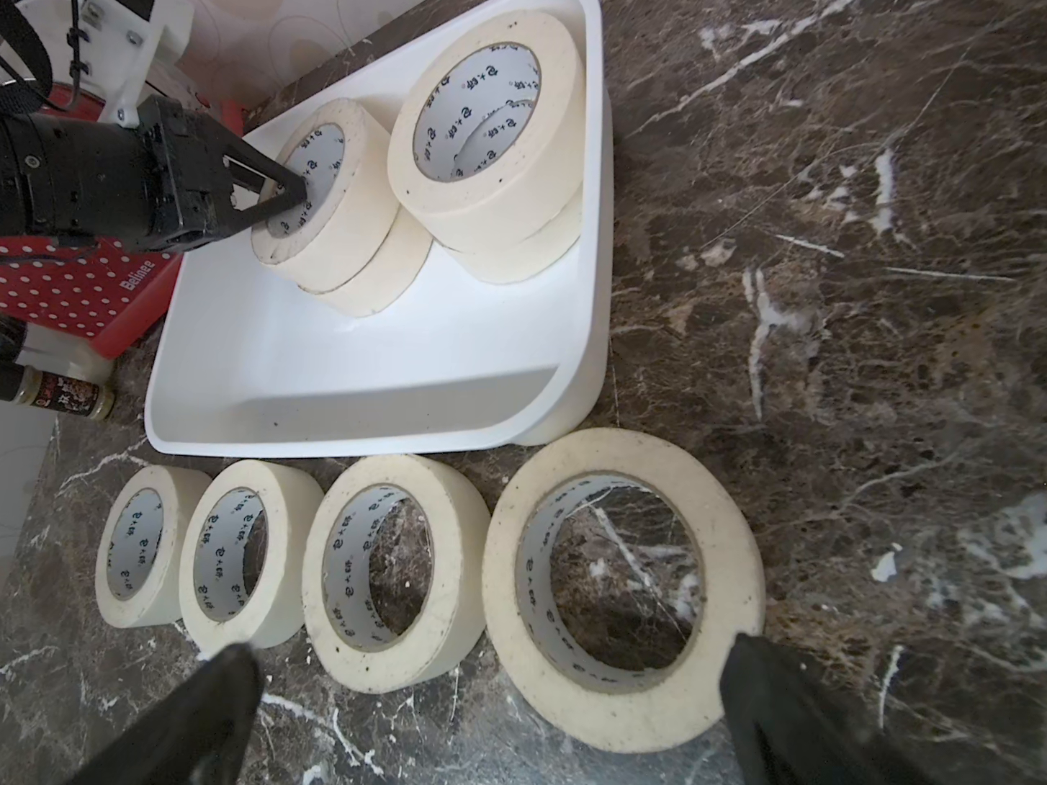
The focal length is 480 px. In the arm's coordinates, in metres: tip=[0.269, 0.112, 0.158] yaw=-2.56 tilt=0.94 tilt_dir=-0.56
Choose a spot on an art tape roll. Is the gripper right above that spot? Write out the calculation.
Art tape roll: pixel (625, 711)
Where the gripper would land: (663, 623)
Error right in the picture ≈ -0.010 m
Error up in the picture ≈ -0.027 m
Picture right, in the arm's axes = (cos(yaw), sin(yaw)) = (cos(-2.56), sin(-2.56)) = (-0.836, -0.549)
Picture up, in the arm's axes = (-sin(yaw), cos(yaw)) = (0.549, -0.836)
Move = error right × picture right + error up × picture up = -0.010 × (-0.836, -0.549) + (-0.027) × (0.549, -0.836) = (-0.006, 0.028) m
New position = tip + move = (0.269, 0.112) + (-0.006, 0.028) = (0.263, 0.140) m
Length of the move = √((-0.006)² + 0.028²) = 0.029 m
Lined up (within 0.02 m)? 0.029 ≥ 0.02, so no
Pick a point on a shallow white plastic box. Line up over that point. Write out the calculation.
Shallow white plastic box: pixel (477, 366)
Where the gripper would land: (663, 623)
Error right in the picture ≈ -0.098 m
Error up in the picture ≈ 0.134 m
Picture right, in the arm's axes = (cos(yaw), sin(yaw)) = (cos(-2.56), sin(-2.56)) = (-0.836, -0.549)
Picture up, in the arm's axes = (-sin(yaw), cos(yaw)) = (0.549, -0.836)
Move = error right × picture right + error up × picture up = -0.098 × (-0.836, -0.549) + 0.134 × (0.549, -0.836) = (0.155, -0.058) m
New position = tip + move = (0.269, 0.112) + (0.155, -0.058) = (0.424, 0.054) m
Length of the move = √(0.155² + (-0.058)²) = 0.165 m
Lined up already (within 0.02 m)? 0.165 ≥ 0.02, so no
